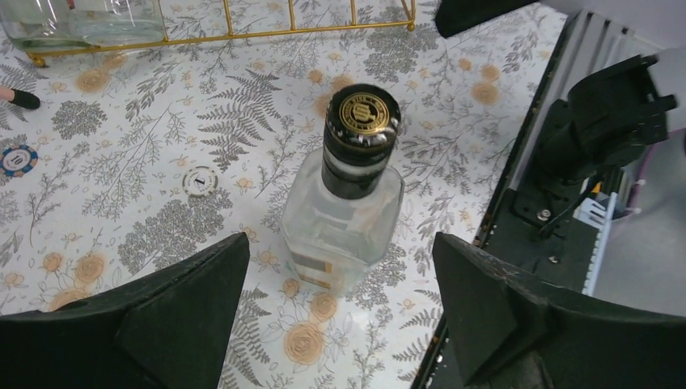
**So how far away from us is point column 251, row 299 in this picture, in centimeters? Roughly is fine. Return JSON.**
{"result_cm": 36}

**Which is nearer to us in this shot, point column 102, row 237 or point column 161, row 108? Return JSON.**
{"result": "point column 102, row 237"}

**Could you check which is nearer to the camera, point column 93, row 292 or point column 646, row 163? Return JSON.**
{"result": "point column 93, row 292"}

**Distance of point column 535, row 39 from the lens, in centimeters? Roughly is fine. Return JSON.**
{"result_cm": 54}

